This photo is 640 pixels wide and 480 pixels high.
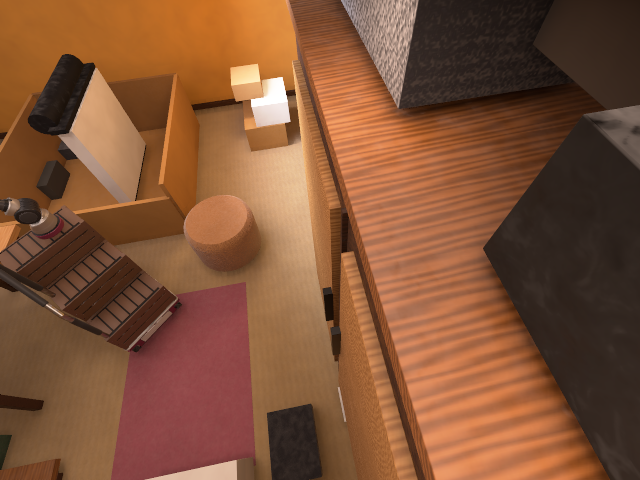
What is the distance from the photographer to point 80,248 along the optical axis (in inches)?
86.86

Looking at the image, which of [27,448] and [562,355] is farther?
[27,448]

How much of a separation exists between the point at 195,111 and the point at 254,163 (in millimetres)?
1386

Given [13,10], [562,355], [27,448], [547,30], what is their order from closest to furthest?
[562,355] < [547,30] < [27,448] < [13,10]

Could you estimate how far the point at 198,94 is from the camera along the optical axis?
159.61 inches

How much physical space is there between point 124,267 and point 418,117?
236.3 cm

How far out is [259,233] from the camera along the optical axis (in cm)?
294.4

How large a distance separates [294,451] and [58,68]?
3545 millimetres

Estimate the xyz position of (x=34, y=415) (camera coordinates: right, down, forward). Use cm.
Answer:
(-208.1, 127.9, 227.2)

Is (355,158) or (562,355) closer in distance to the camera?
(562,355)

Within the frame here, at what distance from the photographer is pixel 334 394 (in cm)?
225.6

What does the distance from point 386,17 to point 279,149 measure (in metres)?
3.240

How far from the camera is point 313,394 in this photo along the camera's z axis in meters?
2.262

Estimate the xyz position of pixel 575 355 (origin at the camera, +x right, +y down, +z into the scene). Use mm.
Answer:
(260, 117, 317)

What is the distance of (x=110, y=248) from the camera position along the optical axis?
228.1 cm

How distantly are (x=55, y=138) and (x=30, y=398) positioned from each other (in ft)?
9.236

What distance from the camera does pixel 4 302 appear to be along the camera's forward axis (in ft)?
9.117

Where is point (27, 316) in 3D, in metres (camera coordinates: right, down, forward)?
(-2.530, 0.662, 2.696)

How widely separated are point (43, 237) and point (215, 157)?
1.987 metres

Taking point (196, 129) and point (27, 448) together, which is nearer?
point (27, 448)

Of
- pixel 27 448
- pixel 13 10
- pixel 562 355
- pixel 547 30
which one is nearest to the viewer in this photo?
pixel 562 355

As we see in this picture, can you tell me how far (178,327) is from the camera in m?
2.579

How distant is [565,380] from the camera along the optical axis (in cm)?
33.6
